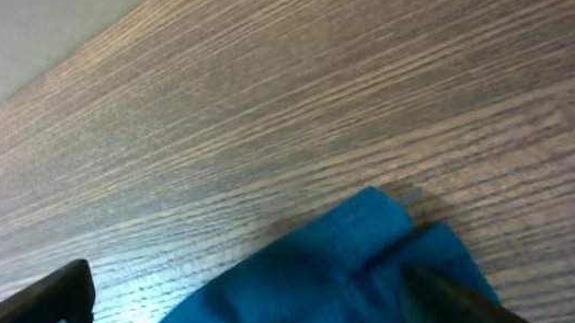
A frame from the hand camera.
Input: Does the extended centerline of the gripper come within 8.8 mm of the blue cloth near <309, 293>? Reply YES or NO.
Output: NO
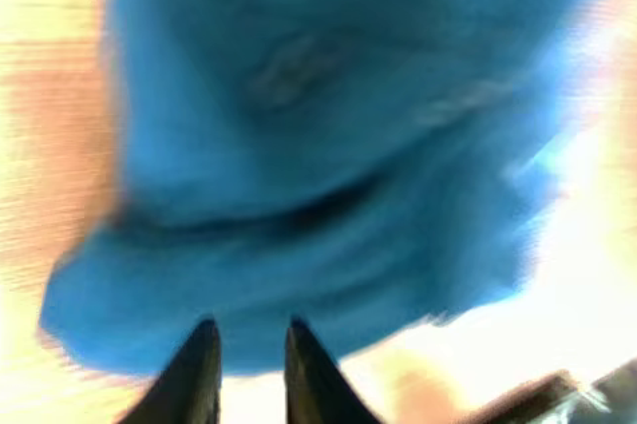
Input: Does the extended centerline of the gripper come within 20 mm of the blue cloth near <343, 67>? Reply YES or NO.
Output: NO
